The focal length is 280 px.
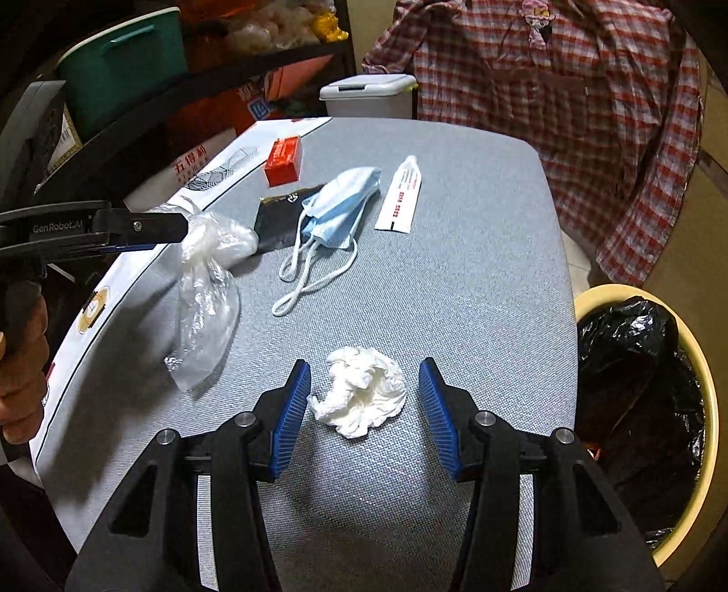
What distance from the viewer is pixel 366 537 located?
9.4 centimetres

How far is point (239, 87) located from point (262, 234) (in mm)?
481

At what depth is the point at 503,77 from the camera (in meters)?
0.468

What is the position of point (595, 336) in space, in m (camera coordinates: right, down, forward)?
(0.202, 0.033, 0.181)

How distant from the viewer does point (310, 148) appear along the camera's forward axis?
1.119 ft

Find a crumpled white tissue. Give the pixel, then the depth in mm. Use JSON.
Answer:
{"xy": [361, 396], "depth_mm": 128}

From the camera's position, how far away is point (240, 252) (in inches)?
7.53

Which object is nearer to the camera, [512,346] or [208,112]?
[512,346]

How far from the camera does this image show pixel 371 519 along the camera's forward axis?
0.099 m

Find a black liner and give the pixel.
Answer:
(645, 410)

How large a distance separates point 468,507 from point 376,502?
0.043 m

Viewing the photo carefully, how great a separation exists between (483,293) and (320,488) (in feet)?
0.485

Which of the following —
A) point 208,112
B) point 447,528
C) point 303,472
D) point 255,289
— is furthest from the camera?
point 208,112

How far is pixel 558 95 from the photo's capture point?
398mm

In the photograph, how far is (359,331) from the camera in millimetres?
162

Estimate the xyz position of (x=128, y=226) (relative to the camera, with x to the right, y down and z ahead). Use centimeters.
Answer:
(-12.2, -3.8, 10.3)

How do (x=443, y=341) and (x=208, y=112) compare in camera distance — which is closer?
(x=443, y=341)

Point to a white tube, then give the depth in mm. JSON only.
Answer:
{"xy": [401, 195], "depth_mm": 238}

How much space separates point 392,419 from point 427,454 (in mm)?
25

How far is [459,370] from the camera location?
0.141m

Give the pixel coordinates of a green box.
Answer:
(118, 63)
